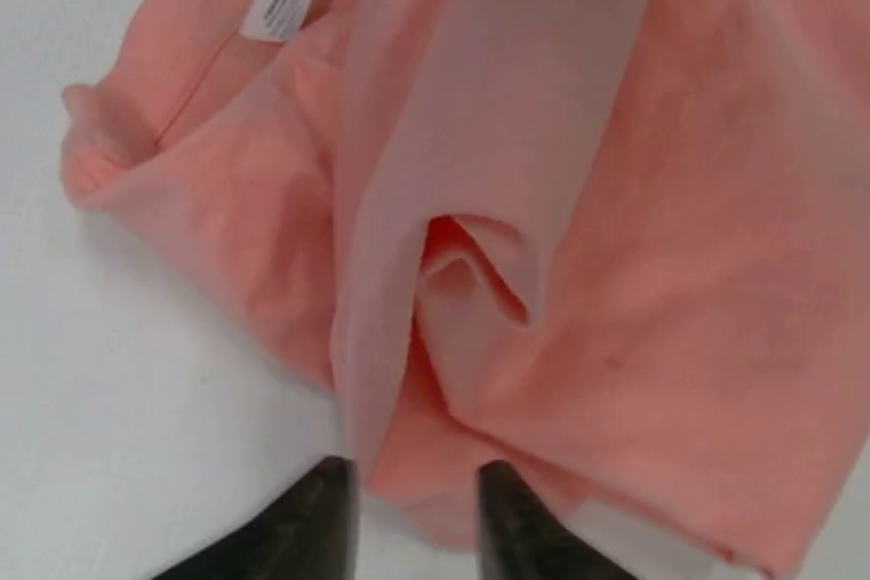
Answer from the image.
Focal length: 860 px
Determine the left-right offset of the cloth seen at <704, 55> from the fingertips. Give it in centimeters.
Probably 7.9 centimeters to the right.
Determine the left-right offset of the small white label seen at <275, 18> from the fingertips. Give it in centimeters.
Probably 4.3 centimeters to the left.
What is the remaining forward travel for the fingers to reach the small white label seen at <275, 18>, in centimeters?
Close to 16.5 centimeters.
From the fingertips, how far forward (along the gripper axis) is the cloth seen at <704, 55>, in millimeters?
Approx. 133 millimeters.
